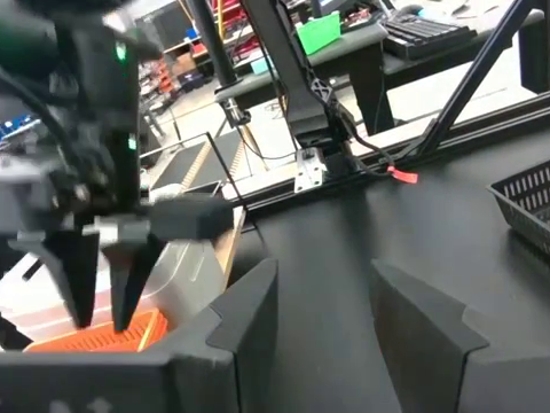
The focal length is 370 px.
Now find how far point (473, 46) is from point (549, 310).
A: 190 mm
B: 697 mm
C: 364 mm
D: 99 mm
B

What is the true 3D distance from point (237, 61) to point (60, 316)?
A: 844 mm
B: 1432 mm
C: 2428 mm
A

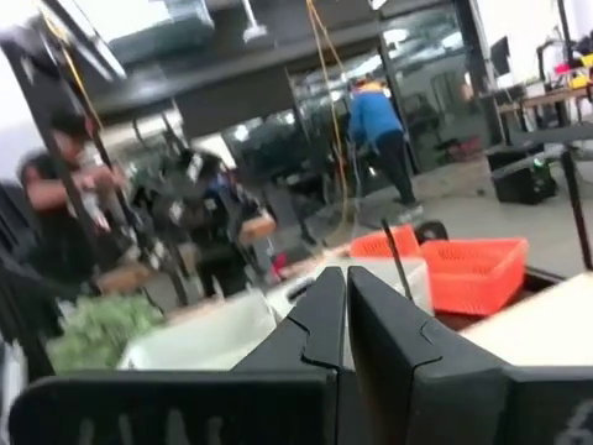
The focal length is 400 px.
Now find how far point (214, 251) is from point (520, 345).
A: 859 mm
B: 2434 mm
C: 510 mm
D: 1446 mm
C

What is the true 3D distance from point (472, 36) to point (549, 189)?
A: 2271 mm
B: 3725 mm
A

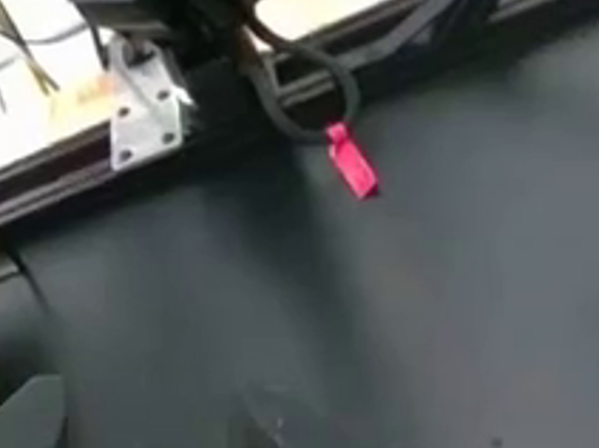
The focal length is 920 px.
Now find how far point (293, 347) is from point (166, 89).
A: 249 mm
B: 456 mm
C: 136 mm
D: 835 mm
A

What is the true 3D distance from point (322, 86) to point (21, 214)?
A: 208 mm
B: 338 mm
A

